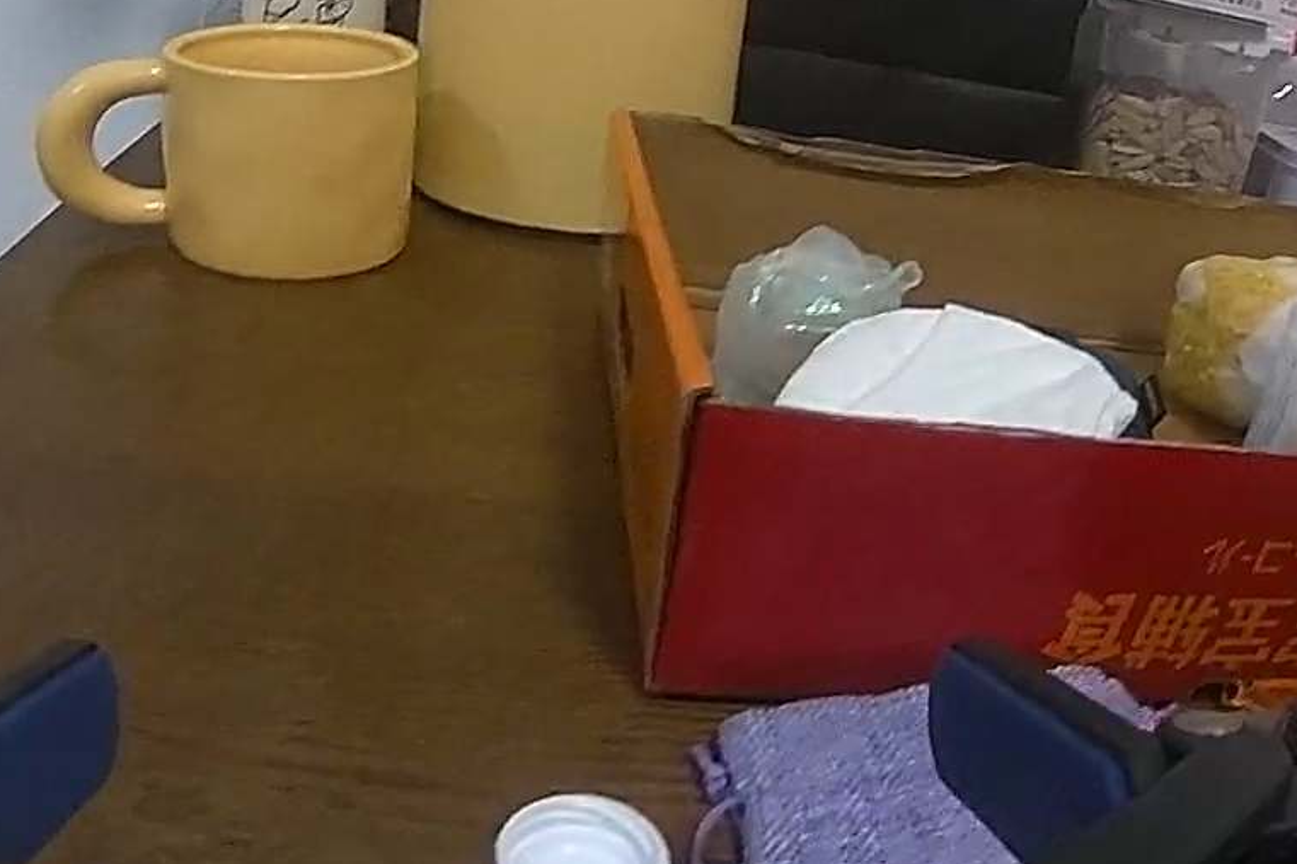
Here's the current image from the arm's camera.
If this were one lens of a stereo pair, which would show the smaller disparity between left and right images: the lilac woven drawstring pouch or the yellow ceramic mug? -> the yellow ceramic mug
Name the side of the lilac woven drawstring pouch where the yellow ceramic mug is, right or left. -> left
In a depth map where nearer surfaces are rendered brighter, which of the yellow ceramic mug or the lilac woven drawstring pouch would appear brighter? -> the lilac woven drawstring pouch
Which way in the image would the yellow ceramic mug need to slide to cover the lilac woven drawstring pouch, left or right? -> right
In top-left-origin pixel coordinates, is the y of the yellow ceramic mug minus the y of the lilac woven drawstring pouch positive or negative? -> negative
